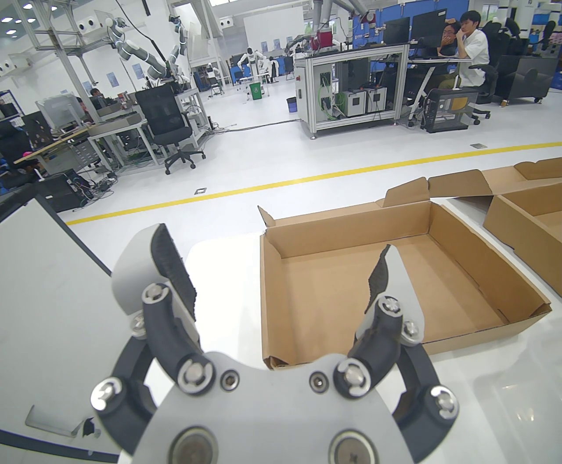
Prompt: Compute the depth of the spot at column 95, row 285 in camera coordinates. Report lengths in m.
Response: 0.501 metres

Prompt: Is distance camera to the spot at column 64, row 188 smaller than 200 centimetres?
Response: no

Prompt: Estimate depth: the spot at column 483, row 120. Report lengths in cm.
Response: 253.0 centimetres

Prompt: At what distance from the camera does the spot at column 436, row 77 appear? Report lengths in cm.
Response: 252.1 centimetres

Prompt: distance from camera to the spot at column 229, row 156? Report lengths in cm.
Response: 295.8 centimetres

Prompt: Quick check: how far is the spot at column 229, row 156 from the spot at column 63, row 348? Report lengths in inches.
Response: 114.0 inches

